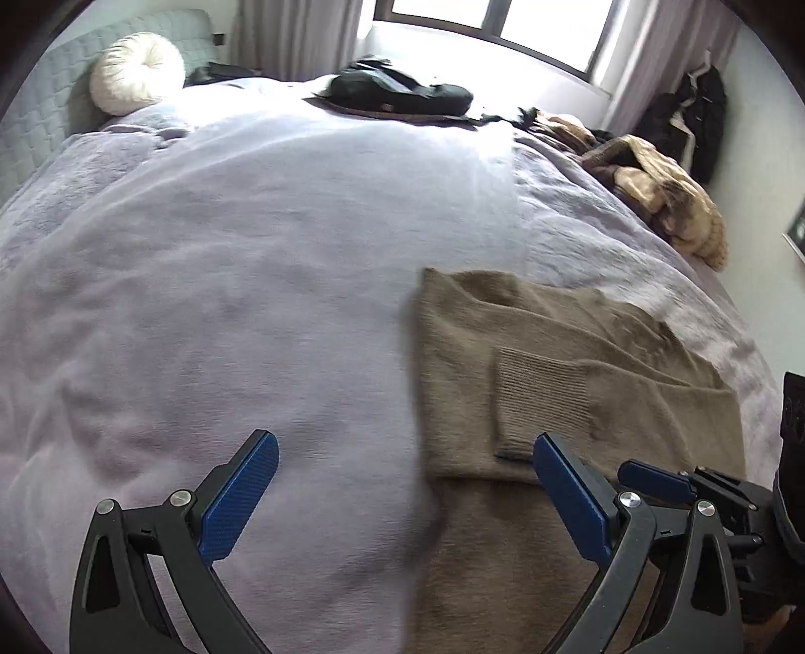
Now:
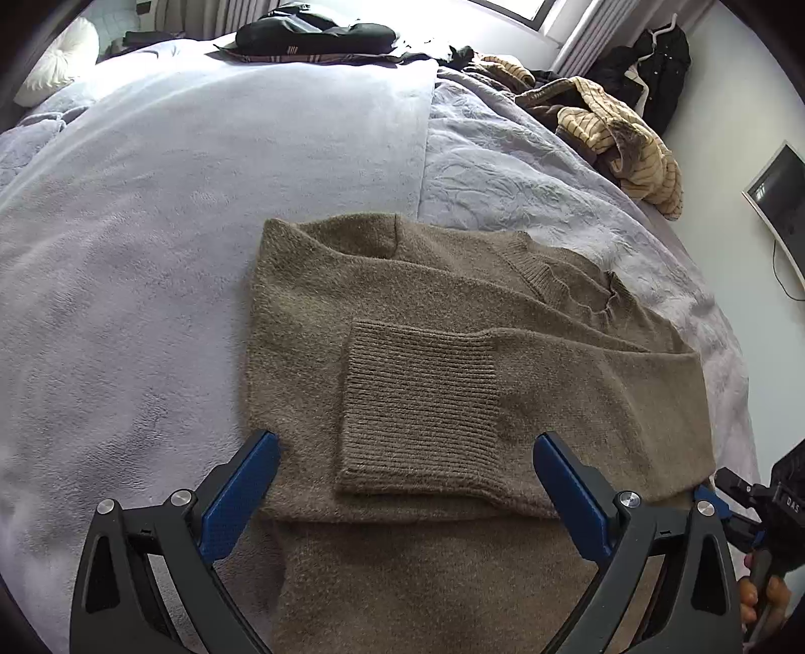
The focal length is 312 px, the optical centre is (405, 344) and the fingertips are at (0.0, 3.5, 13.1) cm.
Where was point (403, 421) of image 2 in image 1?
[533, 413]
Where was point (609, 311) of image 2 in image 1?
[661, 353]
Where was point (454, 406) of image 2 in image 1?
[561, 408]
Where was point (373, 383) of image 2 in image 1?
[514, 388]
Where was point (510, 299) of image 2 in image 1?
[593, 340]
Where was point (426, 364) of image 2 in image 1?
[545, 379]
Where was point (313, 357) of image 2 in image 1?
[472, 369]
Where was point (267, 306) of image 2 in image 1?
[438, 330]
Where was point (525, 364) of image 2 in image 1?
[604, 386]
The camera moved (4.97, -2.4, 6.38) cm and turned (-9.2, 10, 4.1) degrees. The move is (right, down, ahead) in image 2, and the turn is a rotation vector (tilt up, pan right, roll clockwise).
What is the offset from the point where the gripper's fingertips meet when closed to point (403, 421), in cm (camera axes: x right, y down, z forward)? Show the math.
In image 1: (533, 413)
Lens distortion: too large to triangulate
Estimated depth ≈ 13.3 cm
Right of the camera = (x - centre x) × depth / focal length = (403 - 405) × 13.3 / 312 = -0.1 cm
Down from the camera = (y - centre y) × depth / focal length = (421 - 344) × 13.3 / 312 = 3.3 cm
From the fingertips = (right, down, depth) - fingertips = (-0.1, 3.3, 13.3) - (0.0, 3.5, 13.1) = (-0.1, -0.2, 0.2) cm
Between the fingers? yes
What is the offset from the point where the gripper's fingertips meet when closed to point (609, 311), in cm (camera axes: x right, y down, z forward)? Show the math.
In image 1: (661, 353)
Lens distortion: too large to triangulate
Estimated depth ≈ 25.0 cm
Right of the camera ≈ 19.5 cm
Down from the camera ≈ -3.2 cm
From the fingertips = (right, down, depth) - fingertips = (19.5, -3.2, 25.0) - (0.0, 3.5, 13.1) = (19.5, -6.7, 11.9) cm
Between the fingers? no
